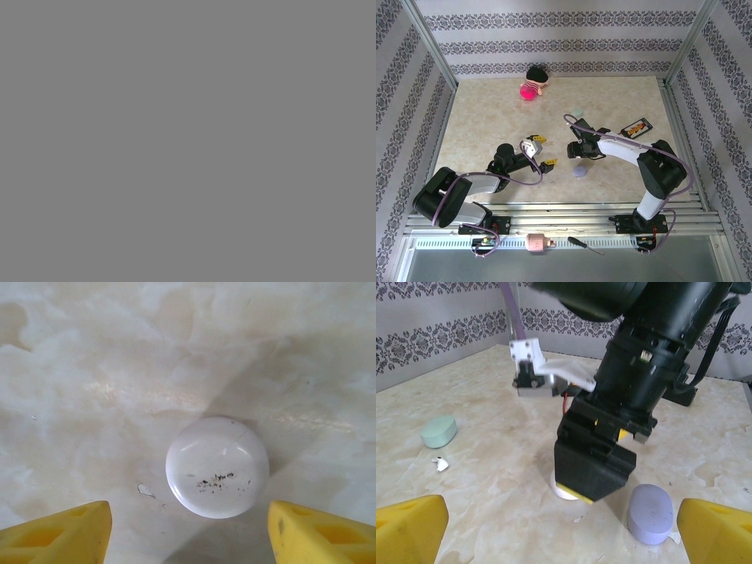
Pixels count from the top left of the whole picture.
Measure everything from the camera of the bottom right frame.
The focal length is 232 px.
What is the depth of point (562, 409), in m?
0.430
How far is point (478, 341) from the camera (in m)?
0.710
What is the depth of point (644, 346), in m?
0.151
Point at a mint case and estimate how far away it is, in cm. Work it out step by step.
Position in the image: (438, 430)
Edges: (422, 440), (455, 424)
Apparent size = √((455 - 422)² + (440 - 424)²) = 37 px
Physical size ≈ 5.2 cm
Distance from the camera = focal length × physical size / apparent size = 232 × 5.2 / 37 = 32.6 cm
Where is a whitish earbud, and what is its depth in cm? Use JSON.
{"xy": [439, 464], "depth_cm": 30.1}
